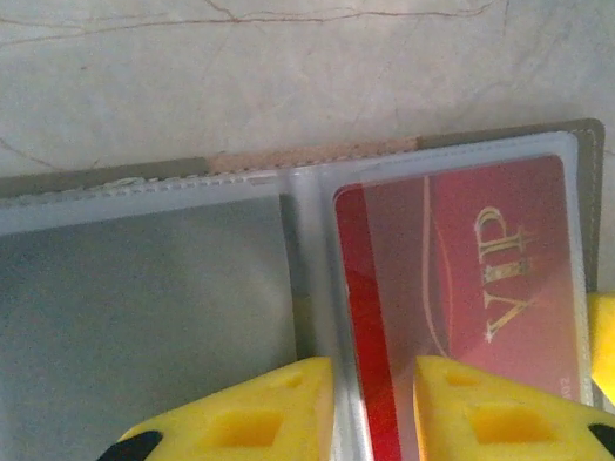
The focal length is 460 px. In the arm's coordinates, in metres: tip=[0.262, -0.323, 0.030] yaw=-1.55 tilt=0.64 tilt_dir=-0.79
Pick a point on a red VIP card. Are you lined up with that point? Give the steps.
Red VIP card: at (493, 264)
Spot straight below the gripper: (372, 381)
Gap right in the image ≈ 0.030 m
Gap up in the image ≈ 0.021 m
Image right, in the arm's axes = (cos(yaw), sin(yaw)) = (cos(-1.55), sin(-1.55)) = (0.021, -1.000)
Image up, in the arm's axes = (-sin(yaw), cos(yaw)) = (1.000, 0.021)
Move = gap right * image right + gap up * image up = 0.030 * (0.021, -1.000) + 0.021 * (1.000, 0.021) = (0.022, -0.030) m
Goal = tip + move = (0.262, -0.323) + (0.022, -0.030) = (0.284, -0.353) m
Distance to move = sqrt(0.022^2 + (-0.030)^2) = 0.037 m
Lined up (within 0.02 m)? 0.037 >= 0.02, so no
